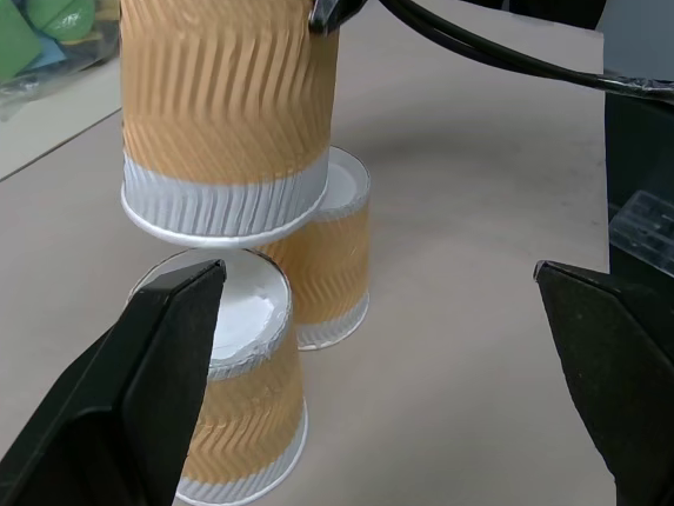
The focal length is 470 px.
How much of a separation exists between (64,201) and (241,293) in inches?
7.88

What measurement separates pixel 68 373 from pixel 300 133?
8.5 cm

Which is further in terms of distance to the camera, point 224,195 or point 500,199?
point 500,199

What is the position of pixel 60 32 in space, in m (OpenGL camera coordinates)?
(-0.233, 0.187, -0.385)

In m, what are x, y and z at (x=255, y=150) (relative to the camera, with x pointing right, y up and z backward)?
(-0.021, 0.027, -0.122)

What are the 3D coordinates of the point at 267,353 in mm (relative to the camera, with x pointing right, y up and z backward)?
(-22, -32, -147)

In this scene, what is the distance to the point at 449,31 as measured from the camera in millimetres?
186

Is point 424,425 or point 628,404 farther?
point 424,425

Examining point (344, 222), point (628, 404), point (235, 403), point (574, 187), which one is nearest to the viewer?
point (628, 404)

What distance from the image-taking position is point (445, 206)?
316 millimetres

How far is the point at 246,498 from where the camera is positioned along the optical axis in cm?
17.9

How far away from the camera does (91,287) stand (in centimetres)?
24.5

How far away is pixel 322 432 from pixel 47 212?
218mm

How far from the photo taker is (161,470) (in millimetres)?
69

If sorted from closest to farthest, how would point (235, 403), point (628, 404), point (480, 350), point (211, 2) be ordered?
point (628, 404) < point (211, 2) < point (235, 403) < point (480, 350)

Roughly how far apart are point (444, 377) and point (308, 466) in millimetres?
77

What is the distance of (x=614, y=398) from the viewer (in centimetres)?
7.5

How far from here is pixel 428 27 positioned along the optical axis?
18.4cm

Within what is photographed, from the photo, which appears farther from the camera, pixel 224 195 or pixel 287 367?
pixel 287 367

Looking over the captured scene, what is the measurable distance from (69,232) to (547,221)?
0.999 feet

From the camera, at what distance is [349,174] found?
209 mm

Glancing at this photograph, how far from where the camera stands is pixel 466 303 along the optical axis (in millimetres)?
258

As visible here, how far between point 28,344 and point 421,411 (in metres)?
0.19
